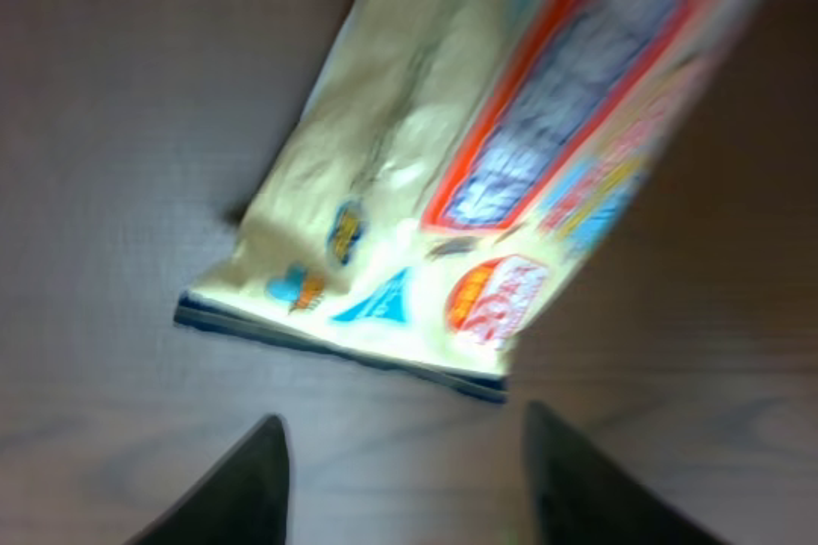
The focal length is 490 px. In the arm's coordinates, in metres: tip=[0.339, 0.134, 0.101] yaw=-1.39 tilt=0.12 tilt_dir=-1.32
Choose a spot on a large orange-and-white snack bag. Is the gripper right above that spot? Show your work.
Large orange-and-white snack bag: pixel (496, 108)
Spot straight below the gripper: (368, 303)
Offset right in the image ≈ 0.032 m
Offset up in the image ≈ 0.057 m
Image right, in the arm's axes = (cos(yaw), sin(yaw)) = (cos(-1.39), sin(-1.39)) = (0.180, -0.984)
Image up, in the arm's axes = (-sin(yaw), cos(yaw)) = (0.984, 0.180)
Move = offset right · image right + offset up · image up = 0.032 · (0.180, -0.984) + 0.057 · (0.984, 0.180) = (0.062, -0.021) m
New position = tip + move = (0.339, 0.134) + (0.062, -0.021) = (0.401, 0.113) m
Distance to move = √(0.062² + (-0.021)²) = 0.065 m
Lined up (within 0.02 m)? 0.065 ≥ 0.02, so no
